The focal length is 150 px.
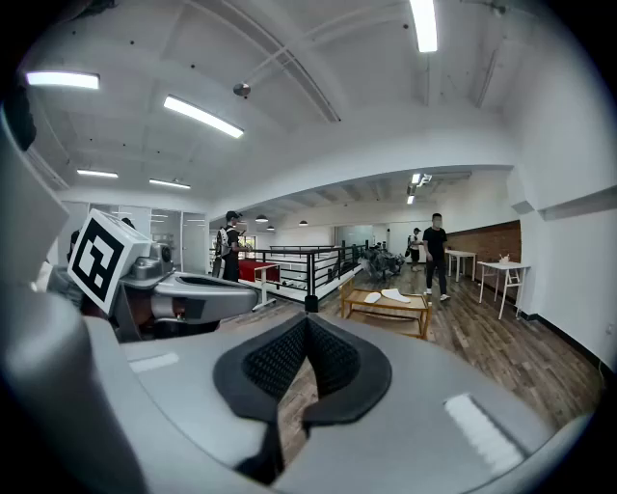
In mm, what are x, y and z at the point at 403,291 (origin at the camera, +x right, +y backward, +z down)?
(2146, -2842, 1153)

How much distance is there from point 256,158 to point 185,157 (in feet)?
7.444

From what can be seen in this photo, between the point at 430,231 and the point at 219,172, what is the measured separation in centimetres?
629.3

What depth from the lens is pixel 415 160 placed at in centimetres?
160.7

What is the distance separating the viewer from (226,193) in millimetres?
4434

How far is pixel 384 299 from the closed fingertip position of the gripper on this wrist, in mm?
1228

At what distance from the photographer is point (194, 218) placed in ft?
14.848

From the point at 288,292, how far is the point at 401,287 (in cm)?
275.1

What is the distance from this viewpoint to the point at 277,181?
120.99 inches

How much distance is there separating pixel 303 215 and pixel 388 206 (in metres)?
3.968

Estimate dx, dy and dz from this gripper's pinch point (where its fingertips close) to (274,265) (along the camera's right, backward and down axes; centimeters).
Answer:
(-60.5, -242.8, 39.3)

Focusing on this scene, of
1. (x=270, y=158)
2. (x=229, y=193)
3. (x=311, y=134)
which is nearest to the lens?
(x=311, y=134)

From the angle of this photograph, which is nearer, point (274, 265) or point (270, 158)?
point (274, 265)

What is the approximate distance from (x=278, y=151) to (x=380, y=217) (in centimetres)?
521.0

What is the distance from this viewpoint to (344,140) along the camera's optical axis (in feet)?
7.215

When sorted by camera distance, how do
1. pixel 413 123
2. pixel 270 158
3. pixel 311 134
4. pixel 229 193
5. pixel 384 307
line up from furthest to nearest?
pixel 229 193 → pixel 270 158 → pixel 311 134 → pixel 413 123 → pixel 384 307

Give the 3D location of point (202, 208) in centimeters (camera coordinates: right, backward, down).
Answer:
(-402.8, -477.0, -122.1)

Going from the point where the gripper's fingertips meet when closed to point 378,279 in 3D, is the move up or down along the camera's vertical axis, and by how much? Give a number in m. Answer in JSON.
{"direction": "down", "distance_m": 1.041}

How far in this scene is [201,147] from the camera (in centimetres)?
294.8

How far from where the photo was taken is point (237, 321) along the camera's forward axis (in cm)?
186.8

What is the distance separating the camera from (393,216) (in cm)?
598.2

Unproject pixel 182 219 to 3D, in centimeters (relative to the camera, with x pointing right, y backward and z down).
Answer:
(-443.8, -415.7, -75.3)

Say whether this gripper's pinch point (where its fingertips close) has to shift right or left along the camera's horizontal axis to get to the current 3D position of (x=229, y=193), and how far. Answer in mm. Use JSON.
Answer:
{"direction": "left", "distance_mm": 2552}

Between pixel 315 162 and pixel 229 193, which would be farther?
pixel 229 193

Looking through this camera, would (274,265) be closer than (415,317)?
No

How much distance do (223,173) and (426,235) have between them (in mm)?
6274

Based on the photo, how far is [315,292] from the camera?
2.958m
